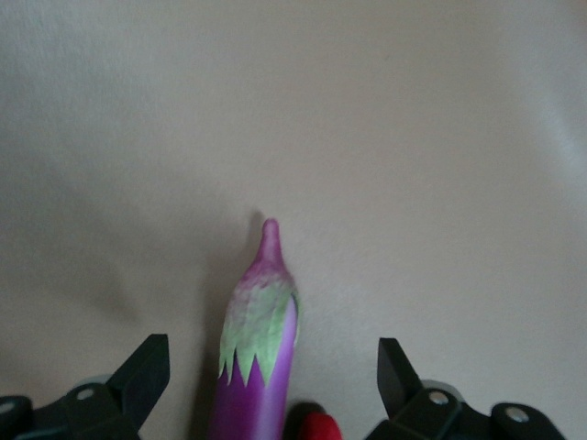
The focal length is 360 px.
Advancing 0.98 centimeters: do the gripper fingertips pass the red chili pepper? Nope
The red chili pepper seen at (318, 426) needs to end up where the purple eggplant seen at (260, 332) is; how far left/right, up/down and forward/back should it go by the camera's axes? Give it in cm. Left: 2.8 centimeters; up: 6.2 centimeters; back: 3.3 centimeters
